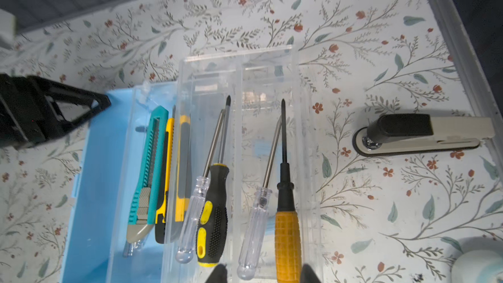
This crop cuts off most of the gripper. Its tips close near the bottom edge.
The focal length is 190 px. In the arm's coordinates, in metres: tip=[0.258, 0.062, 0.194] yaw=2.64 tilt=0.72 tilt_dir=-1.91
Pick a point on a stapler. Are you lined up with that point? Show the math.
Stapler: pixel (422, 136)
Going straight down, the gripper lands at: (272, 252)
Gap right in the picture: about 0.174 m
Gap up in the picture: about 0.111 m
Picture right, in the arm's axes = (cos(yaw), sin(yaw)) = (cos(2.64), sin(2.64)) = (-0.877, 0.481)
Picture up, in the arm's axes = (-sin(yaw), cos(yaw)) = (-0.481, -0.877)
Move = gap right * picture right + gap up * picture up = 0.174 * (-0.877, 0.481) + 0.111 * (-0.481, -0.877) = (-0.206, -0.014) m
Target = tip + move = (0.258, 0.062) + (-0.206, -0.014) = (0.052, 0.048) m
Distance to move = sqrt((-0.206)^2 + (-0.014)^2) = 0.206 m
Lined up (within 0.02 m)? 0.206 >= 0.02, so no
